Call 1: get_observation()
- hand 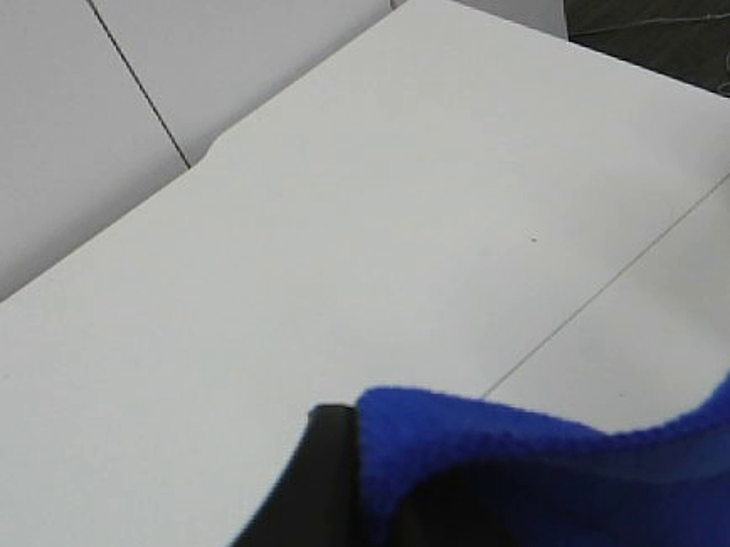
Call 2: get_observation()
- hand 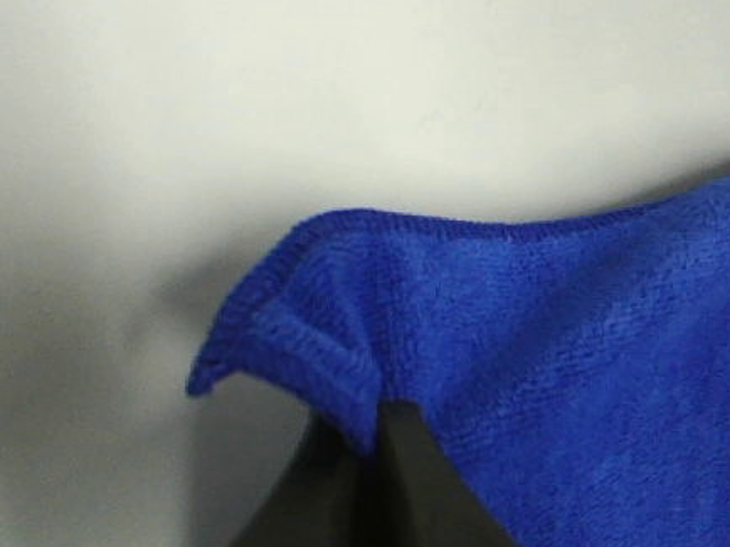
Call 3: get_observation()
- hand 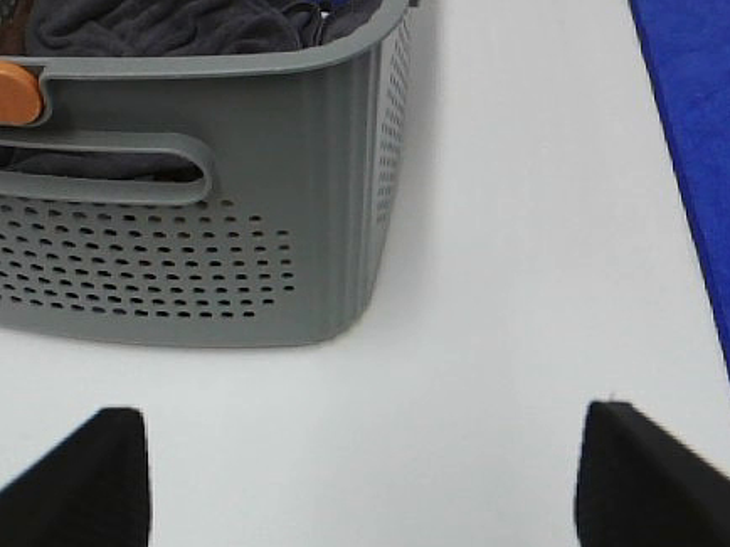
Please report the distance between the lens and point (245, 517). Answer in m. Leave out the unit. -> 0.372
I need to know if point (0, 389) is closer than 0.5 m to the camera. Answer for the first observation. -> No
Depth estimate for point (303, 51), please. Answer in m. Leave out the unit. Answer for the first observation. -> 1.208
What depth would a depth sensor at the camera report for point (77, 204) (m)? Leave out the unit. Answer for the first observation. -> 1.106
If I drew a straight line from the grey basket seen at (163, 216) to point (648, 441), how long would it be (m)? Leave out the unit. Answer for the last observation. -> 0.261
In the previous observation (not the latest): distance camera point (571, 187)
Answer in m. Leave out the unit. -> 0.219
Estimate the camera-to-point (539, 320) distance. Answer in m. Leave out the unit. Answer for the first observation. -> 0.794
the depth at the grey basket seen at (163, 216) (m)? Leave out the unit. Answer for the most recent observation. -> 0.334
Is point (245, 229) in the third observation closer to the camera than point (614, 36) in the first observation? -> Yes
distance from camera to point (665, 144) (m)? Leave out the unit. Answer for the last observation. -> 0.524
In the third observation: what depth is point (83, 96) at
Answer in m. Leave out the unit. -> 0.280
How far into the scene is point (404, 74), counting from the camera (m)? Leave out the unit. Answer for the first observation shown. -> 1.126
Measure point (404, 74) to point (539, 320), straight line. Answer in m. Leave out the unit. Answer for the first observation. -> 0.472
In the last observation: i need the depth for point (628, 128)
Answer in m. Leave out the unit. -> 0.533
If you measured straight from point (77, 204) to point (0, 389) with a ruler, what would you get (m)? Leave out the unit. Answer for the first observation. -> 0.269
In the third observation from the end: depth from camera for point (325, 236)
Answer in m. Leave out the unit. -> 0.964
